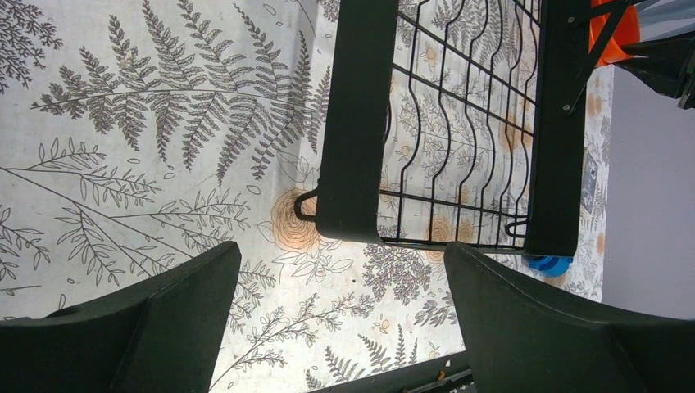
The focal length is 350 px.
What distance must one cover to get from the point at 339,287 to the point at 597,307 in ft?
0.61

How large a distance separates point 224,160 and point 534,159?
33.1 cm

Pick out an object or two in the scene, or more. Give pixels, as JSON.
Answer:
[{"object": "black wire dish rack", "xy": [352, 123]}]

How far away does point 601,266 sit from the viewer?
0.61 metres

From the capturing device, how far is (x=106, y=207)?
0.16m

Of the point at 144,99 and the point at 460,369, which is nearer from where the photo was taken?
the point at 144,99

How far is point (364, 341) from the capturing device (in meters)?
0.26

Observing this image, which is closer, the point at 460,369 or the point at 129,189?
the point at 129,189

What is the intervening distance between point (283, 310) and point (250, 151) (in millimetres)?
100

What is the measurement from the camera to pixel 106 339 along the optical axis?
0.216 feet

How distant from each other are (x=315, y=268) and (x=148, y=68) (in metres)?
0.15

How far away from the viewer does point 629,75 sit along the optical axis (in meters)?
0.65

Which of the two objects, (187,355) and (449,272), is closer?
(187,355)

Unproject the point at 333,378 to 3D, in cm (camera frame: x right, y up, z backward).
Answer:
(-1.1, -12.5, -24.5)

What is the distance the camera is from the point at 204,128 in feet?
0.62

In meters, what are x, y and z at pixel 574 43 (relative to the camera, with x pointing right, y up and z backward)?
(0.237, 0.165, -0.367)

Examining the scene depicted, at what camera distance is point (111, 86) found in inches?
6.33

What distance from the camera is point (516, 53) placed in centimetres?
40.7
